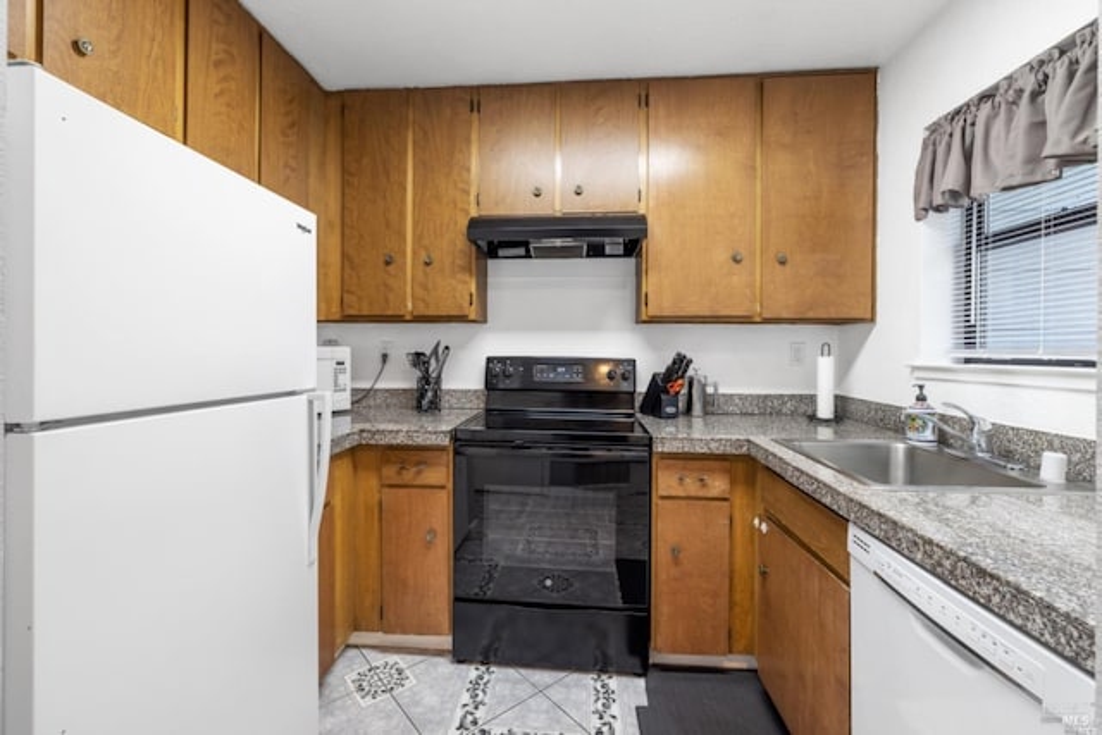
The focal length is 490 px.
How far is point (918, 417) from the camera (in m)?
1.655
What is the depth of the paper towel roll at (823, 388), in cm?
216.6
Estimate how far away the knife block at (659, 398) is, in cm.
228.5
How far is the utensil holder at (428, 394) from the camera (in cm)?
242.6
